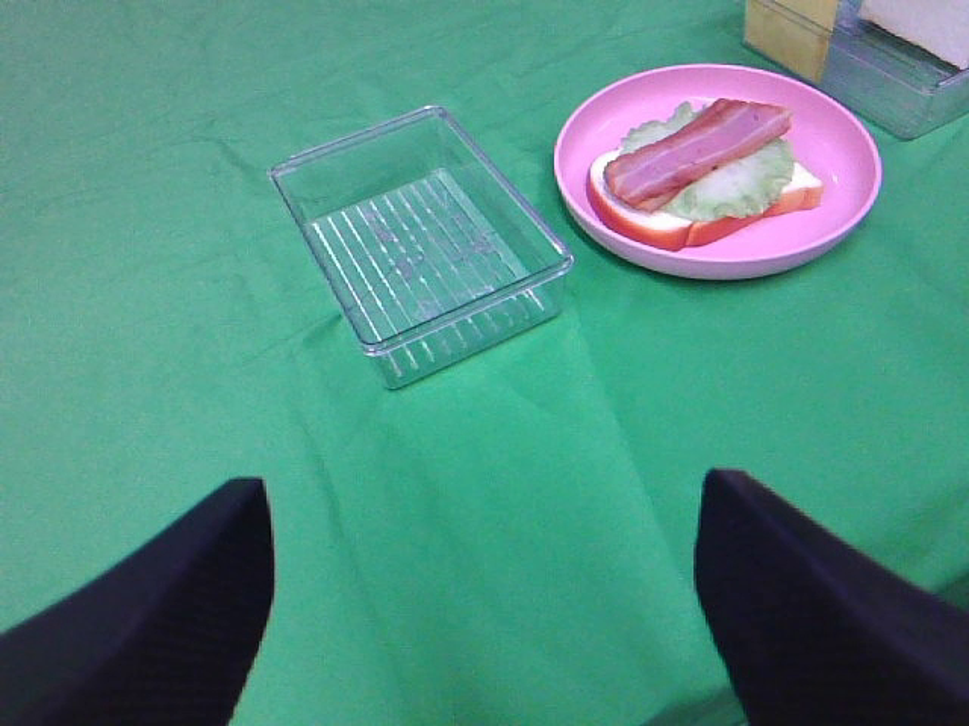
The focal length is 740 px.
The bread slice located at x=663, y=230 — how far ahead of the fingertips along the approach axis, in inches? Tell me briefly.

Roughly 14.4 in.

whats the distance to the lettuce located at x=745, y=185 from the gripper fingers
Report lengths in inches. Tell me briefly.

16.7 in, roughly.

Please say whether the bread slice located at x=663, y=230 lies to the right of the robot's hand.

yes

